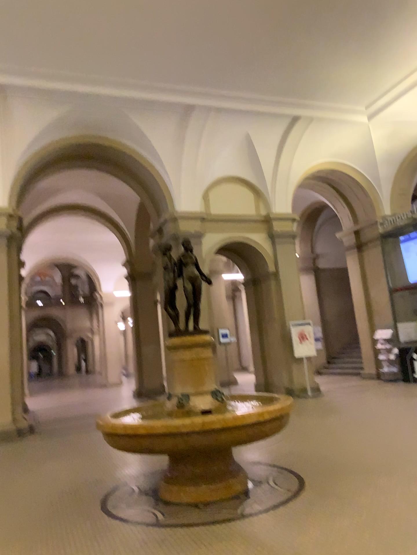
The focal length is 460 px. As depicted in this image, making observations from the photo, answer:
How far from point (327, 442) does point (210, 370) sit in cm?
152

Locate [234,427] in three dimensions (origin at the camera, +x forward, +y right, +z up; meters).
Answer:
(3.78, 0.22, -1.28)

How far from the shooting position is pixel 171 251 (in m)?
4.83

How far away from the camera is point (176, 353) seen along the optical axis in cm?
460

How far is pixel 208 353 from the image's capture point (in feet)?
15.4

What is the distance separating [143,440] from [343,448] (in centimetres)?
218

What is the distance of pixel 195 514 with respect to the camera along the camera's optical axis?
382 centimetres

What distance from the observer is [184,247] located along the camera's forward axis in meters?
4.88

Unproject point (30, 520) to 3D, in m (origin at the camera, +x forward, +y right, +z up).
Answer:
(3.87, -1.48, -2.09)

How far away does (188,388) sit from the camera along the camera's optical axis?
183 inches

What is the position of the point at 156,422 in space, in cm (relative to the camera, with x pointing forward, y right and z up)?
(371, -41, -122)

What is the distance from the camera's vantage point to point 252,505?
3873 mm

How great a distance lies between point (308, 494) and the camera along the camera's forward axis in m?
3.90

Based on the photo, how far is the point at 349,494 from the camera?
3811 millimetres
